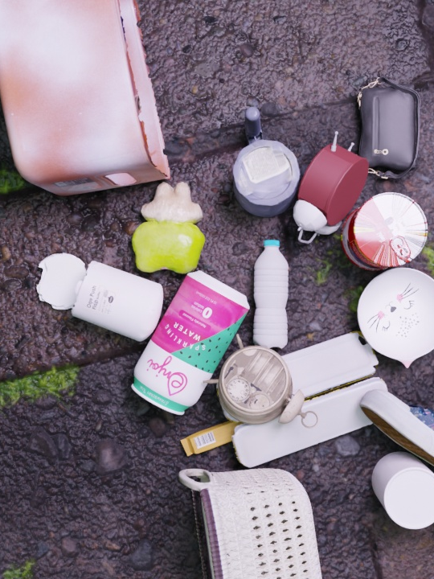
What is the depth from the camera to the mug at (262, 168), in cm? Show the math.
Edge pixels: (259, 111), (239, 203)
Actual size parallel to the image plane ≈ 11.6 cm
Apparent size = √((259 − 239)² + (203 − 111)²) = 94 px
Focal length ≈ 740 px
Depth = focal length × actual size / apparent size = 740 × 11.6 / 94 = 91.3 cm
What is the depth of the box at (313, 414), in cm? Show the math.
Edge pixels: (232, 439), (386, 384)
Actual size parallel to the image plane ≈ 20.7 cm
Apparent size = √((386 − 232)² + (439 − 384)²) = 164 px
Depth = focal length × actual size / apparent size = 740 × 20.7 / 164 = 93.4 cm
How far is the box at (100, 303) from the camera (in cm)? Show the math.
Edge pixels: (38, 266), (161, 310)
Actual size parallel to the image plane ≈ 16.3 cm
Apparent size = √((161 − 38)² + (310 − 266)²) = 131 px
Depth = focal length × actual size / apparent size = 740 × 16.3 / 131 = 92.1 cm
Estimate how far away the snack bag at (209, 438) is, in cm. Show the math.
Edge pixels: (181, 444), (238, 424)
Actual size parallel to the image plane ≈ 7.8 cm
Apparent size = √((238 − 181)² + (444 − 424)²) = 60 px
Depth = focal length × actual size / apparent size = 740 × 7.8 / 60 = 96.2 cm
